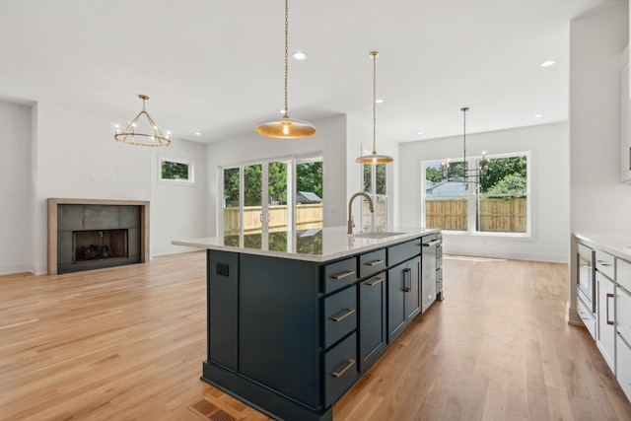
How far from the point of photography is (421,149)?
25.7 ft

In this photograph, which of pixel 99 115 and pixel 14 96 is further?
pixel 99 115

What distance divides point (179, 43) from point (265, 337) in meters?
3.24

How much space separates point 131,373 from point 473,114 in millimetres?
6252

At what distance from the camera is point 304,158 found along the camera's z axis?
257 inches

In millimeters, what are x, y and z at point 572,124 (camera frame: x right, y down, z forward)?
(2462, -822, 2945)

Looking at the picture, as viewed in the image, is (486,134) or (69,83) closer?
(69,83)

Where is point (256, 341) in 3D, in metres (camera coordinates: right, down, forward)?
(-0.33, 0.74, 1.73)

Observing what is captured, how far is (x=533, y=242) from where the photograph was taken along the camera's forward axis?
21.2 feet

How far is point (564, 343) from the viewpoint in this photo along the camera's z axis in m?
2.50

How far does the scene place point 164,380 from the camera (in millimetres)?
1981

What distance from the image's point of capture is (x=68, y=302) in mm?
3633

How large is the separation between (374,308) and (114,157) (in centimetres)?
620

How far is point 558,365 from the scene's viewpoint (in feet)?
7.09

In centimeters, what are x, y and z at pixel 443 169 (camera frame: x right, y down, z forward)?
(313, -102, 754)

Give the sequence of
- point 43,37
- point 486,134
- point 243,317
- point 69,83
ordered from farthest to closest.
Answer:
point 486,134
point 69,83
point 43,37
point 243,317

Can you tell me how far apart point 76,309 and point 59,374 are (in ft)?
5.30

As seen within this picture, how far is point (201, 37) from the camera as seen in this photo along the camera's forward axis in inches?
127

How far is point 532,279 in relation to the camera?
4.73 metres

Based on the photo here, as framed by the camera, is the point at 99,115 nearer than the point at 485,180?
Yes

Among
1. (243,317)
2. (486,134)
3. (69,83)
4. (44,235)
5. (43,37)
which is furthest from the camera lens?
(486,134)

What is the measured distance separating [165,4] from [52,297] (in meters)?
3.67

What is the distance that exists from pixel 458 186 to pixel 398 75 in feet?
14.0
